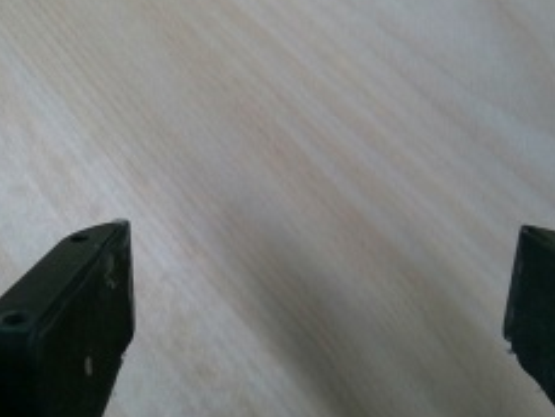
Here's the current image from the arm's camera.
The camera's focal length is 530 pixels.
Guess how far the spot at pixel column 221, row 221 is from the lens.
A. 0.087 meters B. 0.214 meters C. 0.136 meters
C
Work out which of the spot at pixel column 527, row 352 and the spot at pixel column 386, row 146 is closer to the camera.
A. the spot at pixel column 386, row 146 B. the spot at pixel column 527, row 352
B
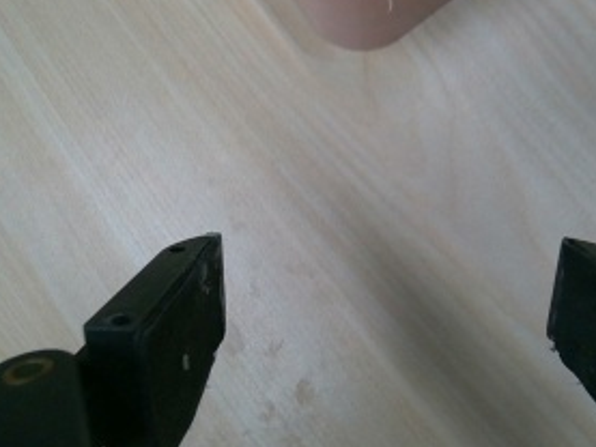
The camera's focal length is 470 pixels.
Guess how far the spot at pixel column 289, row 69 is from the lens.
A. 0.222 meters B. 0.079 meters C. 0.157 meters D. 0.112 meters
C
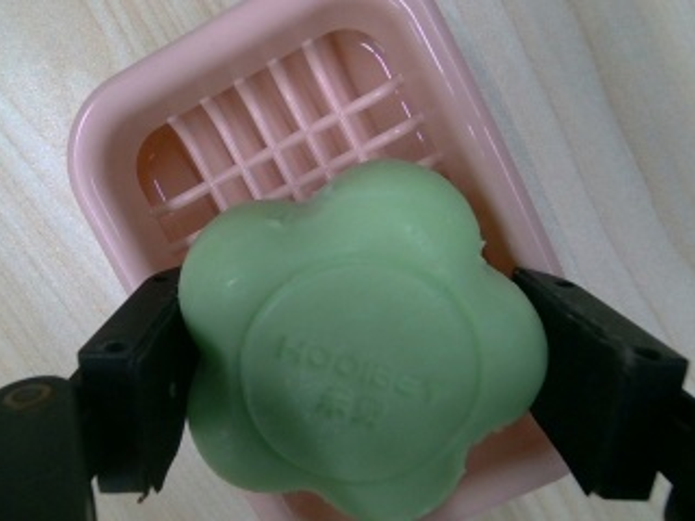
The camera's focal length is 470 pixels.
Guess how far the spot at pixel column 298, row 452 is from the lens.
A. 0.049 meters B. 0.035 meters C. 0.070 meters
C
